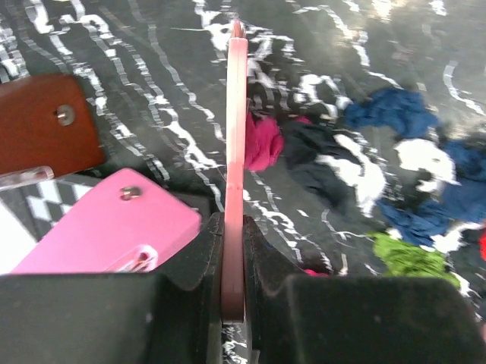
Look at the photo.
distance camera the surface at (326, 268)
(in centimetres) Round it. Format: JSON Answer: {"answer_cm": 30}
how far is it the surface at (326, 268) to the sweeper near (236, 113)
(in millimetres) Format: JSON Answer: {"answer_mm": 215}
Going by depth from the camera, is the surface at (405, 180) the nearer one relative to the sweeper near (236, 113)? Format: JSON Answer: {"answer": false}
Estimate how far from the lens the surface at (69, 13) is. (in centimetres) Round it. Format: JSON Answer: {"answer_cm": 29}
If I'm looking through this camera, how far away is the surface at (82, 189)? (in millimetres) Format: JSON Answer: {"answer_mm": 371}
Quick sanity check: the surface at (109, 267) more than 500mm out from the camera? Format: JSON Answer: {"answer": false}
